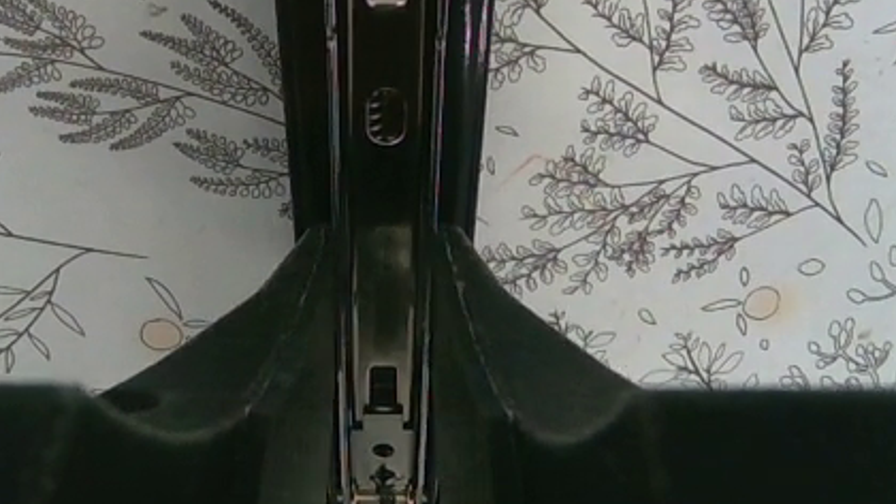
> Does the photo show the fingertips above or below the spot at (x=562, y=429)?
Above
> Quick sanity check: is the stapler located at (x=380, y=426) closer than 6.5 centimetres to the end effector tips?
Yes
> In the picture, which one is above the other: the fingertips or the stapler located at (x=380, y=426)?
The fingertips
